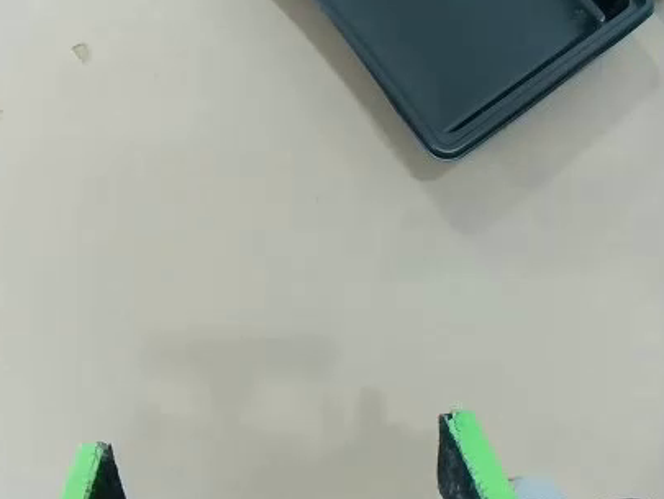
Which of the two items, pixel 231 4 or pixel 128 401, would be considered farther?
pixel 231 4

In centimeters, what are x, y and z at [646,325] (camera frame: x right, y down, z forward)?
(14.7, 3.4, 24.8)

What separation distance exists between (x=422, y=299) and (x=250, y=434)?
0.093 meters

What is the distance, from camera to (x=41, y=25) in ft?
0.875

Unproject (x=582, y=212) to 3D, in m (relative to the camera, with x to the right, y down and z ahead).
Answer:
(0.114, -0.017, 0.254)

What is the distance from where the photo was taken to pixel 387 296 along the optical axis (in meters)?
0.250

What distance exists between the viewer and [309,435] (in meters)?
0.243

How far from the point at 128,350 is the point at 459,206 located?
0.158 metres

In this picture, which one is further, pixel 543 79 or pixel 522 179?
pixel 522 179

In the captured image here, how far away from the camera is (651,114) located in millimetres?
260

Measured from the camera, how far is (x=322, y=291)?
0.822 feet

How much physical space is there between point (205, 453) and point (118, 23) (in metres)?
0.208

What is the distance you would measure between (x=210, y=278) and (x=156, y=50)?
11.3 cm

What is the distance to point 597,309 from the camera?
249mm

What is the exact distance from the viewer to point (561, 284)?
25.0 centimetres

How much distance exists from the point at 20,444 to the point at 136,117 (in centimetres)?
16.4

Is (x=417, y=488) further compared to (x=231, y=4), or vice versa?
(x=231, y=4)

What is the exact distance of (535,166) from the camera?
0.842 feet

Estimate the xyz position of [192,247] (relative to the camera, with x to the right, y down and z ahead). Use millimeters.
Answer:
(-60, -1, 253)

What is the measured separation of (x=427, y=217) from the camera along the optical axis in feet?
0.833

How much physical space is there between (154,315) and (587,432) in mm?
201
